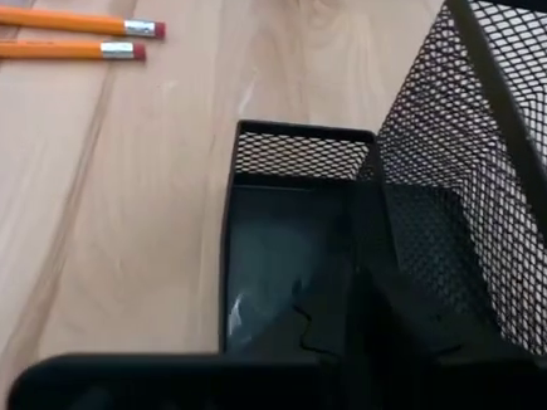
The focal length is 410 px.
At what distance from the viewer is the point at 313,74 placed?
222mm

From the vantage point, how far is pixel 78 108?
0.186 m

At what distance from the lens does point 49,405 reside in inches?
1.47

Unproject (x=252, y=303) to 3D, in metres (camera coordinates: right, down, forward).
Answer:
(-0.007, 0.035, 0.148)

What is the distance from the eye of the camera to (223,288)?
14.8 centimetres

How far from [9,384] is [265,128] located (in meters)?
0.112

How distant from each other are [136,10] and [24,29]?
0.054m

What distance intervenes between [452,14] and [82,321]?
0.475 feet

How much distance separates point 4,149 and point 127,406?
0.168 metres

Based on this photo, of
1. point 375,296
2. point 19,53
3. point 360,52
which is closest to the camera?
point 375,296

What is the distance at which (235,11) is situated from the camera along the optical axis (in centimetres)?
24.1

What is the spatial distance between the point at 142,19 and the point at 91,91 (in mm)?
59

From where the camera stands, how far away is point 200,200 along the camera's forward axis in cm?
17.0

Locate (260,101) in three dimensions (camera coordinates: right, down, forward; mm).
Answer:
(-6, -52, 206)

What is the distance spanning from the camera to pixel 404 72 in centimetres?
23.6

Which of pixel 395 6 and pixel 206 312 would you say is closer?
pixel 206 312

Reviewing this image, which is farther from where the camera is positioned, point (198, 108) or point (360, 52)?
point (360, 52)

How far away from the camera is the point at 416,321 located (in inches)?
2.56

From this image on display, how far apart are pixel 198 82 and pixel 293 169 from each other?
75mm

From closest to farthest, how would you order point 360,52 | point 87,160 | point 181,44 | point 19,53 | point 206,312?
point 206,312 → point 87,160 → point 19,53 → point 181,44 → point 360,52

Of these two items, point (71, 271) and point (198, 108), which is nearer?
point (71, 271)

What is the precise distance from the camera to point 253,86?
211 mm

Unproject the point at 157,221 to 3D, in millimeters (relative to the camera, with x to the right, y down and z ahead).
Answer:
(-44, 7, 163)
